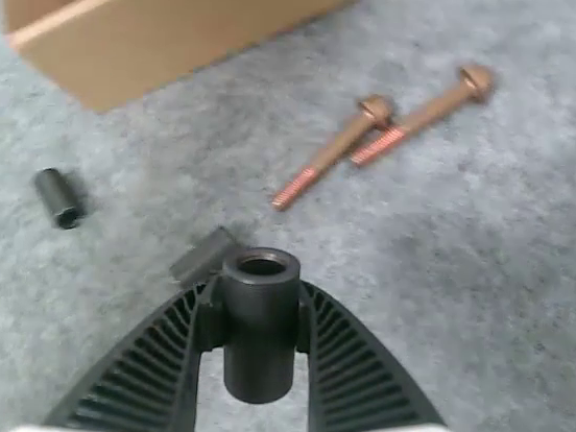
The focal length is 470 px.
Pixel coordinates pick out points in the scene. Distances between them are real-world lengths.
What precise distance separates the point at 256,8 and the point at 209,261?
0.458 ft

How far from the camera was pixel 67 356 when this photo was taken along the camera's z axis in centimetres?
24.4

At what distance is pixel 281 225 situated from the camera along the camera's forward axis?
23.7cm

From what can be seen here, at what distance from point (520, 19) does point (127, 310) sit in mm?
249

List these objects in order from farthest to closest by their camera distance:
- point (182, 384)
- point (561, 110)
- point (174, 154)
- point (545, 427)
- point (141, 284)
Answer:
point (174, 154) > point (141, 284) > point (561, 110) > point (545, 427) > point (182, 384)

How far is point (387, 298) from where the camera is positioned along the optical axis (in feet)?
0.695

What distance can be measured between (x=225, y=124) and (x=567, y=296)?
7.36 inches

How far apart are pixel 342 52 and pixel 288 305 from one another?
188mm

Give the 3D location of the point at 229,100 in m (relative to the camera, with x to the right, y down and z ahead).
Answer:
(-0.034, -0.067, 0.272)

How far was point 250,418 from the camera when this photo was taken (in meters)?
0.210

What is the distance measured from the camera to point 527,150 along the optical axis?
21.7cm

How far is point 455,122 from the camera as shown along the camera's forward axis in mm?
231

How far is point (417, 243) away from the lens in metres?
0.217

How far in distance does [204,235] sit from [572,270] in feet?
0.559

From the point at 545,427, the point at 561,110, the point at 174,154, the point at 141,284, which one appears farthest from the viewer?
the point at 174,154

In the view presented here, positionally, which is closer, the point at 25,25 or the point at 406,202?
the point at 406,202

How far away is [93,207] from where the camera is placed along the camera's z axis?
0.272 meters

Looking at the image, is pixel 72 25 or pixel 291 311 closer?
pixel 291 311

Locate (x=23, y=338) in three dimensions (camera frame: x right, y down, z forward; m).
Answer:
(-0.143, 0.066, 0.255)

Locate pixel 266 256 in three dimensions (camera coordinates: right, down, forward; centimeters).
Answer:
(-0.6, 1.1, 12.6)

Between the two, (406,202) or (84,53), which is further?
(84,53)

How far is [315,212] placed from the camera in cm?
23.5

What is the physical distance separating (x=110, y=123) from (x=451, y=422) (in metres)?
0.246
